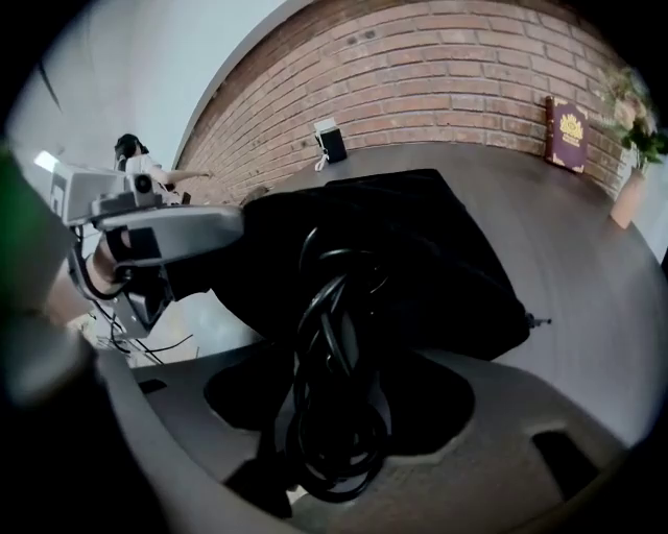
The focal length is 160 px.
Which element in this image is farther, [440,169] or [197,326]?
[440,169]

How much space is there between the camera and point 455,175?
9.46 inches

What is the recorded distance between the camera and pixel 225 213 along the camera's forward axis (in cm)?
7.2

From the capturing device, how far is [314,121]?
1.957 ft

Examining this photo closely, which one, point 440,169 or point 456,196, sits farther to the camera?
point 440,169

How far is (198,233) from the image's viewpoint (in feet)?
0.216

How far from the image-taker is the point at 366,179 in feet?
0.995

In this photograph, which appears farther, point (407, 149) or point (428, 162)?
point (407, 149)

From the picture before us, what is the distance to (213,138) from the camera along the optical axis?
0.929 m

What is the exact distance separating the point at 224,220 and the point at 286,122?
3.060ft

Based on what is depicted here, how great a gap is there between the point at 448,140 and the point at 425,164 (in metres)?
0.310

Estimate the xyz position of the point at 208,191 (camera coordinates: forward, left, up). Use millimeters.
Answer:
(1710, 1701, 952)

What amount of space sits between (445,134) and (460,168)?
1.070ft

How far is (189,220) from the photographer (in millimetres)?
62

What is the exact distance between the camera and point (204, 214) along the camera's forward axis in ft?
0.215

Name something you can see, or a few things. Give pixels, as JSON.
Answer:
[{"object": "coiled black power cord", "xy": [332, 418]}]

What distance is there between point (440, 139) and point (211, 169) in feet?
6.483

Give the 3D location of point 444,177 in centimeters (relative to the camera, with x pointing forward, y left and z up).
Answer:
(24.3, -21.2, 15.9)
